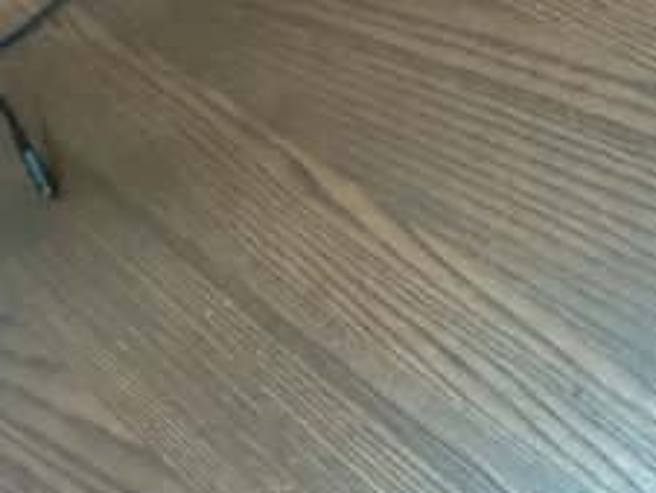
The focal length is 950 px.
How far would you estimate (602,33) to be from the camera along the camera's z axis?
1.463 feet

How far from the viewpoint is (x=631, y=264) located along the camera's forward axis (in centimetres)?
40.7

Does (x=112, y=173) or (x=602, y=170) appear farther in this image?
(x=112, y=173)

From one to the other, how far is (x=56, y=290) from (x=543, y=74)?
284 mm

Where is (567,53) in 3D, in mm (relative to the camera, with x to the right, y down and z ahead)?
(117, -94, 451)

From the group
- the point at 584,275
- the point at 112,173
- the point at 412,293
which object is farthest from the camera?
the point at 112,173

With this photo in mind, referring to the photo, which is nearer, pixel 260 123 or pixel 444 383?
pixel 444 383

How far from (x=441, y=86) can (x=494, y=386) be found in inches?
6.11

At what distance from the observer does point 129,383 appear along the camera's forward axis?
49.4 centimetres

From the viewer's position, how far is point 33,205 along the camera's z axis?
1.833 ft

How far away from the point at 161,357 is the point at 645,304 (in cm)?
24.1

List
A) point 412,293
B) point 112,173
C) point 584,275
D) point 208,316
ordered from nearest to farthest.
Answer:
point 584,275 → point 412,293 → point 208,316 → point 112,173

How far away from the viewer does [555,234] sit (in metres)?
0.425

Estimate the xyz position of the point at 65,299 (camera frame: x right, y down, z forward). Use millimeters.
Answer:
(-139, 28, 528)

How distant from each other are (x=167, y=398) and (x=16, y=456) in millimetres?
92

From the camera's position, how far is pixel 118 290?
0.515 meters

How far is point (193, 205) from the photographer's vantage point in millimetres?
513

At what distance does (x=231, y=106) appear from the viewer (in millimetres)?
523

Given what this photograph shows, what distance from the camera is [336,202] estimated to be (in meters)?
0.478

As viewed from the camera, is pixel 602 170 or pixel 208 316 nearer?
pixel 602 170

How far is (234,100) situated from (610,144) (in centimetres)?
20.7

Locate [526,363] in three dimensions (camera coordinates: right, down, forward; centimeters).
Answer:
(8.8, 5.1, 41.2)

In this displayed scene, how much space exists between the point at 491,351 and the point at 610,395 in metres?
0.057
